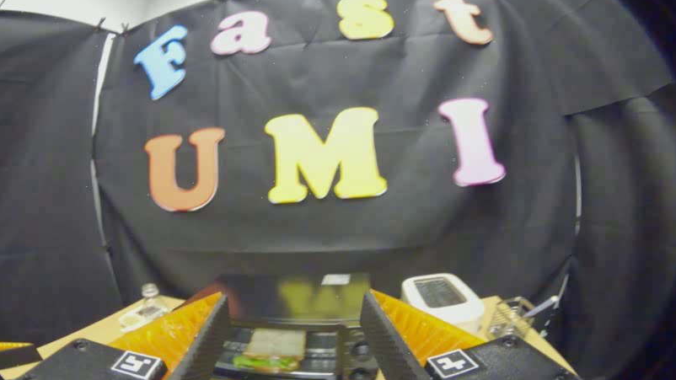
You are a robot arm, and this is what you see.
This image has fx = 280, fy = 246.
nearer the camera, pixel x=351, y=79 or pixel x=148, y=304 ... Pixel x=148, y=304.
pixel x=411, y=216 camera range ... 0.772 m.
pixel x=148, y=304 distance from pixel x=238, y=242 ... 0.409 m.
depth gap pixel x=238, y=242 vs pixel x=194, y=334 ... 0.701 m.
3D dist pixel x=222, y=53 to pixel x=411, y=216 ... 0.887 m.
pixel x=222, y=53 observed depth ... 0.789 m.
